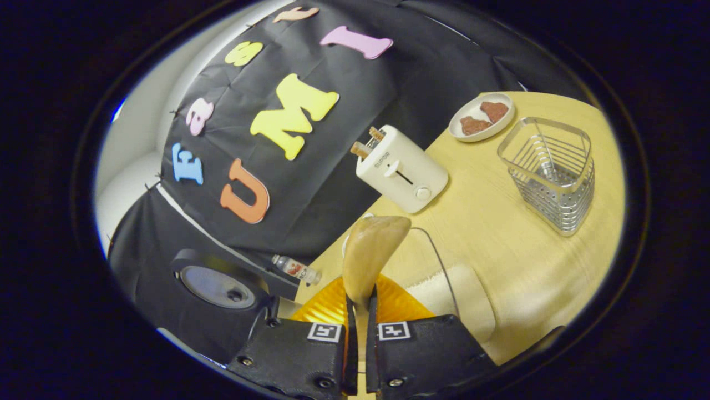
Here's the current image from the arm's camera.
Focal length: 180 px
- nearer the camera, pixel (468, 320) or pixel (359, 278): pixel (359, 278)
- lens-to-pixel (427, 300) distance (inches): 7.9
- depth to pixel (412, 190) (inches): 12.9
